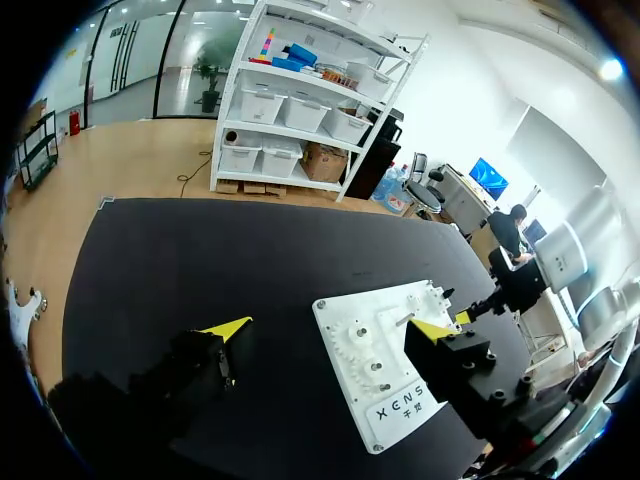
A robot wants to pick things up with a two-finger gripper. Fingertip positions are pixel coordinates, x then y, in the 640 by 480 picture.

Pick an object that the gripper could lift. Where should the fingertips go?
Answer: [[429, 288], [454, 303]]

